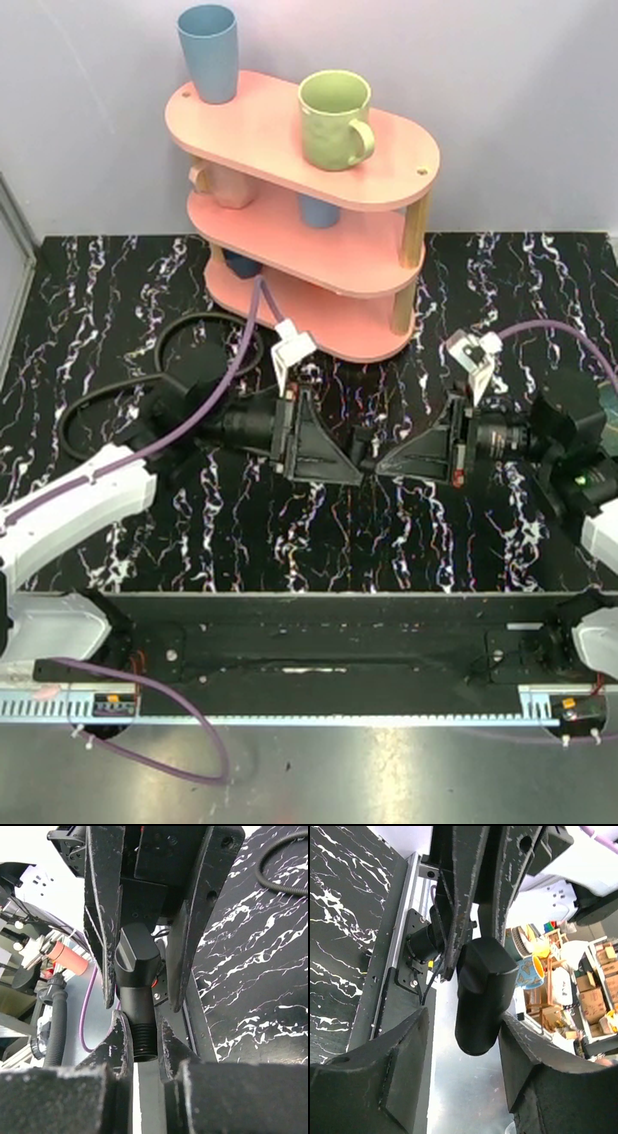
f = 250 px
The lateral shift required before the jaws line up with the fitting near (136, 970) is 6 millimeters to the left.
